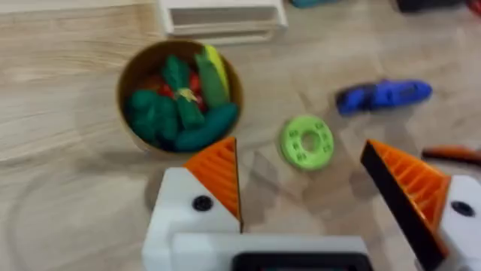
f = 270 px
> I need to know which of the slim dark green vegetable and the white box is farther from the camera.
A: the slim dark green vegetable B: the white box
B
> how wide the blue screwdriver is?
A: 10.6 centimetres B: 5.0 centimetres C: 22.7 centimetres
B
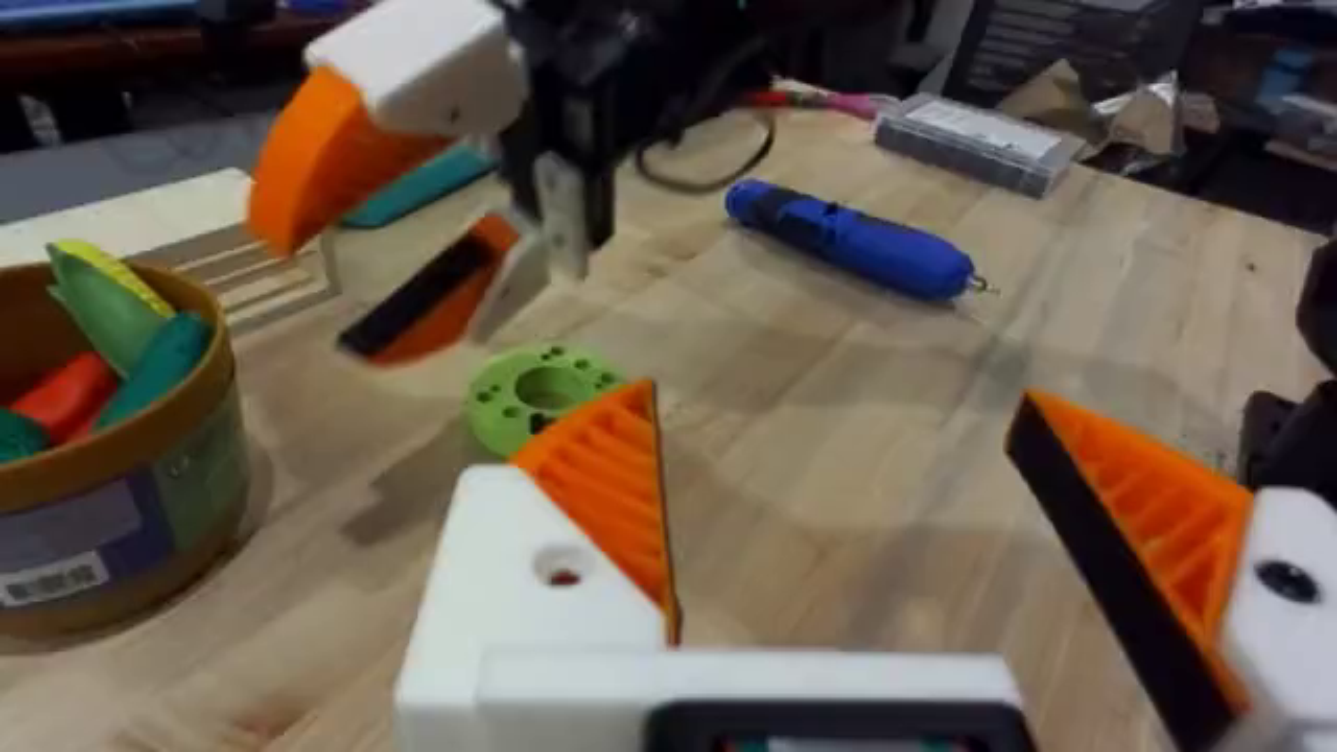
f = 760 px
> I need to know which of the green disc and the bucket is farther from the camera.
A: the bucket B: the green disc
B
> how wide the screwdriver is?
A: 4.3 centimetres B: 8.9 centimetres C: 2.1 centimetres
A
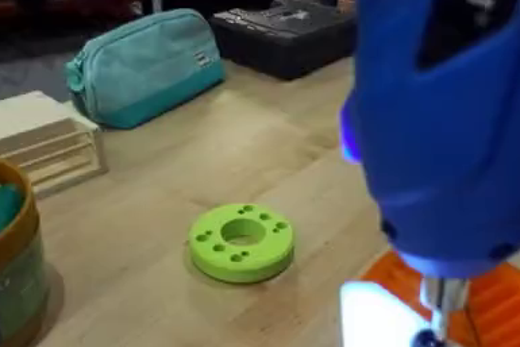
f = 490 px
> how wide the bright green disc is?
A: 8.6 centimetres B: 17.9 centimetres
A
